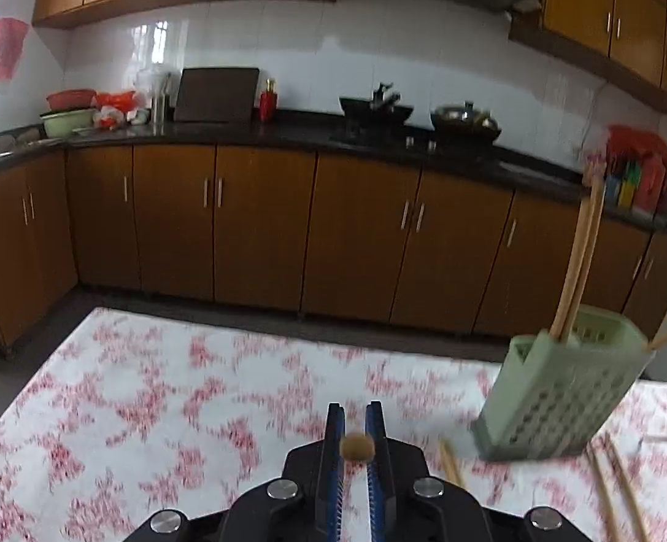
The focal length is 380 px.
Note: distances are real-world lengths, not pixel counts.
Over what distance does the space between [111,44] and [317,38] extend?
3.962 feet

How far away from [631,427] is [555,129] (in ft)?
6.073

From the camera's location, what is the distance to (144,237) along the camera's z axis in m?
1.466

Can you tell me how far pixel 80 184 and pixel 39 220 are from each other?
24.6 cm

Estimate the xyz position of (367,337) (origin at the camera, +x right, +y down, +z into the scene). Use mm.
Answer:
(142, 278, 1577)

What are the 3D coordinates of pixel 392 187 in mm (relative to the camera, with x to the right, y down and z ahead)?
(210, -306, 1345)

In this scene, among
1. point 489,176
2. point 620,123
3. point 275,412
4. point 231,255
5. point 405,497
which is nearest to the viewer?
point 405,497

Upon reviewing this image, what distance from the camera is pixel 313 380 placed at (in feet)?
1.203

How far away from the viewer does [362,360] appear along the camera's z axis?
0.406 m

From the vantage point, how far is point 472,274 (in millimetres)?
1463

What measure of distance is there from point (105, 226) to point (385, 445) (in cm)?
171.1

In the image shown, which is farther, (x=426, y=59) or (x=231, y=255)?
(x=426, y=59)

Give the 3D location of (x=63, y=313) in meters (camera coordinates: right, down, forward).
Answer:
(-1.236, 0.147, 1.402)

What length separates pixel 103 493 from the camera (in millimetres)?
210

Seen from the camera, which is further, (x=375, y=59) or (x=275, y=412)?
(x=375, y=59)

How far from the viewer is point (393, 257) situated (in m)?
1.457

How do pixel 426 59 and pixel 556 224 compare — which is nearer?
pixel 556 224

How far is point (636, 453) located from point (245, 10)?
85.03 inches

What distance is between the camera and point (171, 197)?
1.389m

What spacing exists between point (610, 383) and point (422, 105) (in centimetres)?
174.2

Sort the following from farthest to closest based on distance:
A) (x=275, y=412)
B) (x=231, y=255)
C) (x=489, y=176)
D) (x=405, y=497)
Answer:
(x=231, y=255) → (x=489, y=176) → (x=275, y=412) → (x=405, y=497)

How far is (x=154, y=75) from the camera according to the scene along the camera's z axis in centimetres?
162.0

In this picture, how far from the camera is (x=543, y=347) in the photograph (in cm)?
23.9
